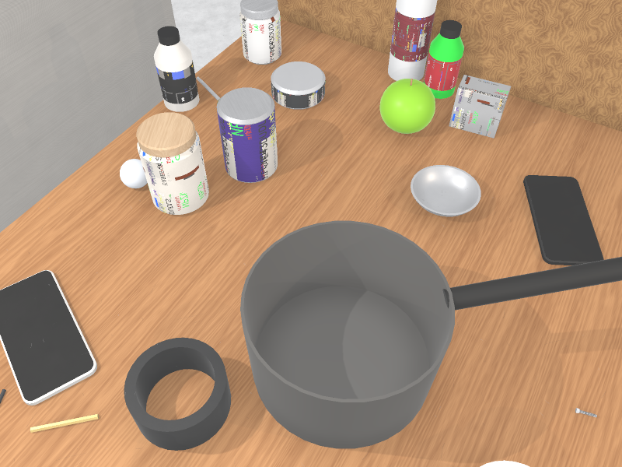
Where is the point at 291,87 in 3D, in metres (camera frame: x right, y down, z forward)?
(-0.029, -0.222, 0.889)

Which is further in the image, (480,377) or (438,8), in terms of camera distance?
(438,8)

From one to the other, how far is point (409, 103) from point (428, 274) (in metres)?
0.319

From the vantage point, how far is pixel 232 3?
2.782 m

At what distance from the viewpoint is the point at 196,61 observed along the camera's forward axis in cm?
247.8

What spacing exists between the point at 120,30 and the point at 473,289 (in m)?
0.904

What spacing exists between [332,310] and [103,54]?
0.755m

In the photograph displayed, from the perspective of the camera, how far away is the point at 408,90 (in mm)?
824

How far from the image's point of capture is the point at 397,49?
0.920m

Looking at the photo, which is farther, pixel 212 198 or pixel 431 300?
pixel 212 198

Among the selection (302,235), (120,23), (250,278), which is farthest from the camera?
(120,23)

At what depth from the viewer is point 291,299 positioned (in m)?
0.680

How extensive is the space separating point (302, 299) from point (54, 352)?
27.6 cm

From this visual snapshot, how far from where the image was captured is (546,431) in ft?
1.923

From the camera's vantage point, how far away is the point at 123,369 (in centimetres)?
62.7

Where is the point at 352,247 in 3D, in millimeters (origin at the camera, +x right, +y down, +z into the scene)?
(45, 16, 639)

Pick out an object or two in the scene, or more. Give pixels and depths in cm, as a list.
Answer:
- pot (364, 327): 65.7 cm

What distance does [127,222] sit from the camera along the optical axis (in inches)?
29.95
